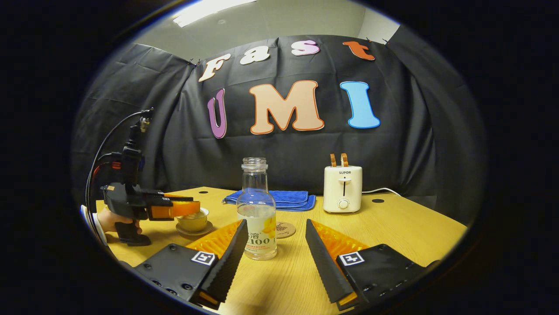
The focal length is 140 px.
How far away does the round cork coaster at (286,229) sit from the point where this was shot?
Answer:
0.297 m
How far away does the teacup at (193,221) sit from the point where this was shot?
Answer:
0.229 m
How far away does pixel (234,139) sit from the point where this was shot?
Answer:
0.732 m
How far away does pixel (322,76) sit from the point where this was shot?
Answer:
0.572 m
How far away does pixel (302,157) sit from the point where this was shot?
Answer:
0.627 m
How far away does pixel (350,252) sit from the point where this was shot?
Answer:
0.072 m
